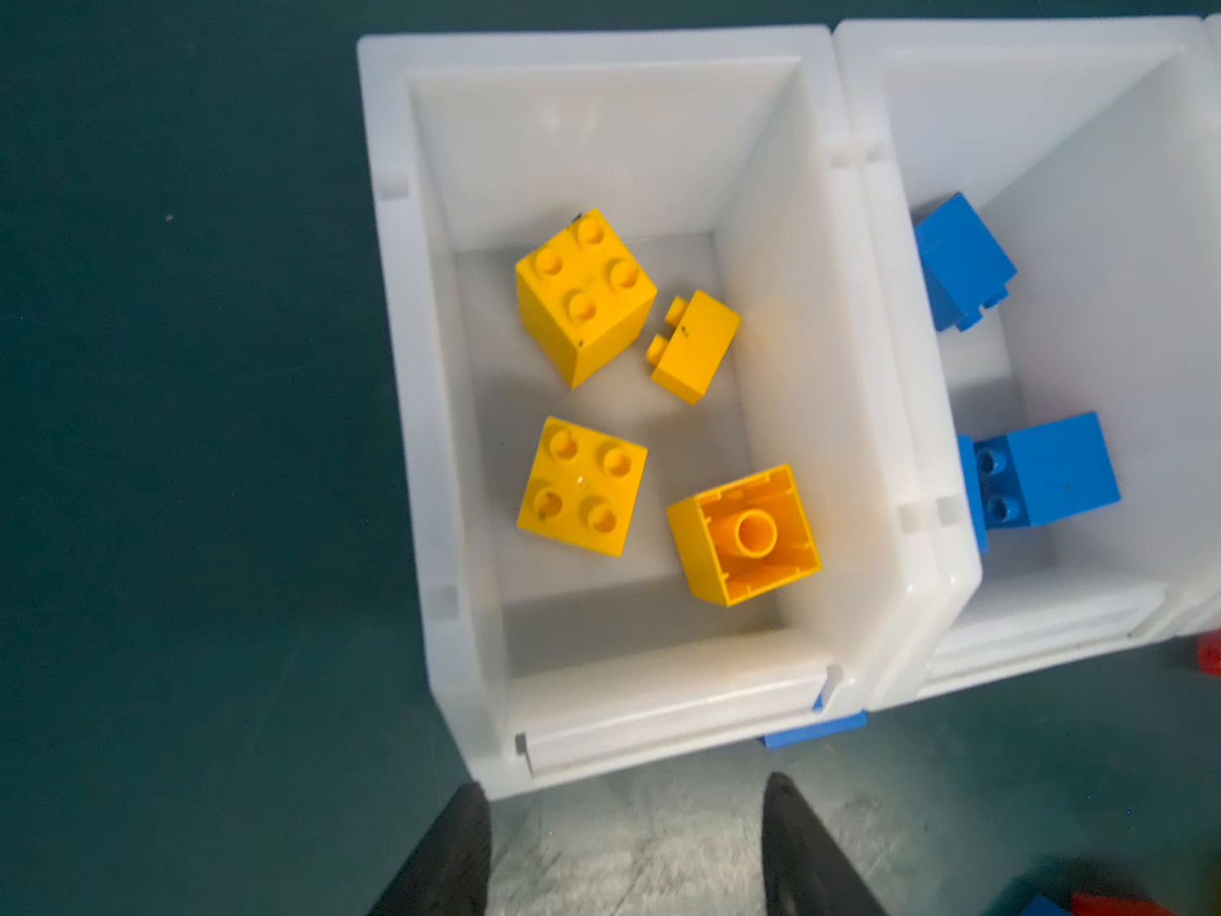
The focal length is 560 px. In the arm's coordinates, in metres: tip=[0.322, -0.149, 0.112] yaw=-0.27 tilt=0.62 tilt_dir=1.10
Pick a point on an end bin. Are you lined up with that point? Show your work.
End bin: pixel (398, 280)
Where the gripper would land, going straight down: (589, 699)
Gap right in the image ≈ -0.046 m
Gap up in the image ≈ 0.094 m
Image right, in the arm's axes = (cos(yaw), sin(yaw)) = (cos(-0.27), sin(-0.27)) = (0.964, -0.267)
Image up, in the arm's axes = (-sin(yaw), cos(yaw)) = (0.267, 0.964)
Move = gap right * image right + gap up * image up = -0.046 * (0.964, -0.267) + 0.094 * (0.267, 0.964) = (-0.019, 0.103) m
Goal = tip + move = (0.322, -0.149) + (-0.019, 0.103) = (0.303, -0.046) m
Length of the move = sqrt((-0.019)^2 + 0.103^2) = 0.105 m
Lined up (within 0.02 m)? 0.105 >= 0.02, so no
